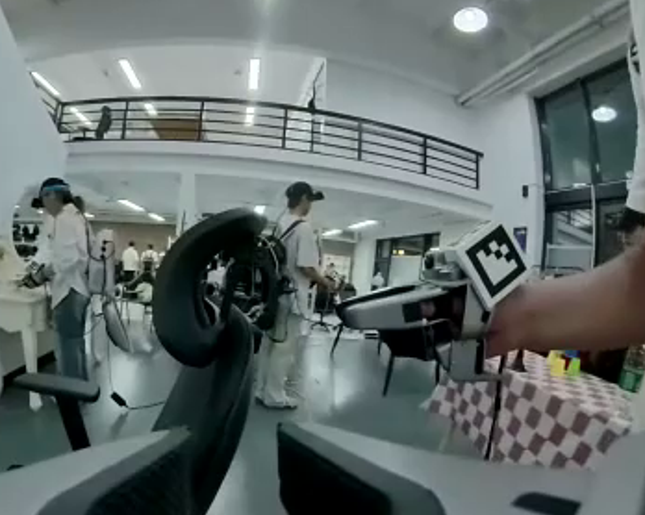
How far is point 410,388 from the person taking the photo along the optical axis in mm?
2838

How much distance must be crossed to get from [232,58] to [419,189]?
4.743 meters

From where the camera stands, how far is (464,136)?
5630 mm

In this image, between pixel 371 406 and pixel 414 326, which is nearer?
pixel 414 326

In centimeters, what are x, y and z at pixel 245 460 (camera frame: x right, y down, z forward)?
(-37.3, 118.1, 134.8)

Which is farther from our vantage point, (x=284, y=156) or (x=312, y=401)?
(x=284, y=156)

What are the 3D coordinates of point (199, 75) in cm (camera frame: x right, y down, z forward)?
(-260.8, -445.7, 563.6)

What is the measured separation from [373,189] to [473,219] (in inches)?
91.21

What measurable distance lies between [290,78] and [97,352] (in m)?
6.824

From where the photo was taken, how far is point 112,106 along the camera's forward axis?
399.5 centimetres

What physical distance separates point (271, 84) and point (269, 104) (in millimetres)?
2470

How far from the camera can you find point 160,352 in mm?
2634

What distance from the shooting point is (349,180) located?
4823 mm

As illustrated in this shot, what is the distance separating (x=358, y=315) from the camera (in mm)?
314

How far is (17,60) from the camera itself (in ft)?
3.222

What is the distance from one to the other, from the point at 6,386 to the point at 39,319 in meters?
0.755

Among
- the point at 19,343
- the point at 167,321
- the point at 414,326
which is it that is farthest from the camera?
the point at 19,343

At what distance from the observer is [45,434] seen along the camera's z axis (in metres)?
0.885

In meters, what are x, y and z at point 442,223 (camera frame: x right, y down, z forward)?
(2.617, -0.750, 6.311)

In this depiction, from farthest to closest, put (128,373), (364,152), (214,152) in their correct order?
(364,152) → (214,152) → (128,373)

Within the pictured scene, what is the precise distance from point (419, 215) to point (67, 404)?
621.7 centimetres

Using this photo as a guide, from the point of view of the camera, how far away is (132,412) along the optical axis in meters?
1.444
